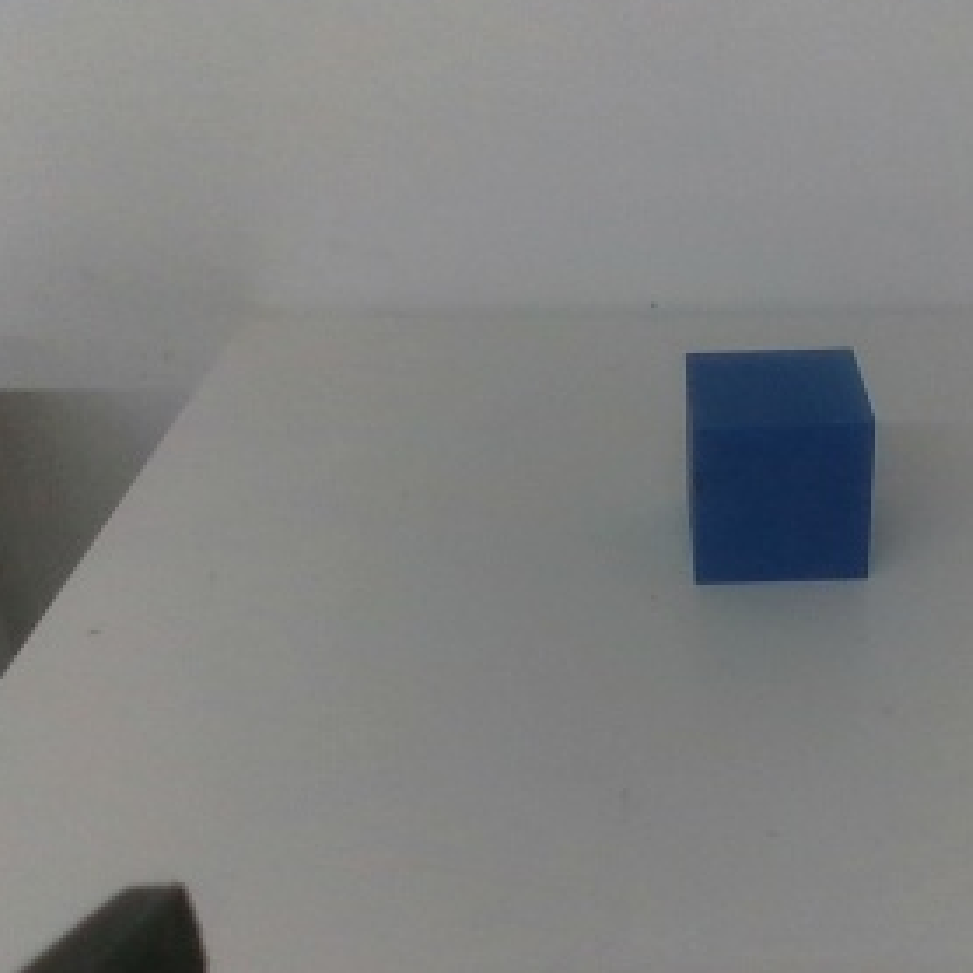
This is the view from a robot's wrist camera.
the blue cube, width

Close to 50 millimeters.

Give the depth of the blue cube relative to the camera.

That's 438 millimeters.

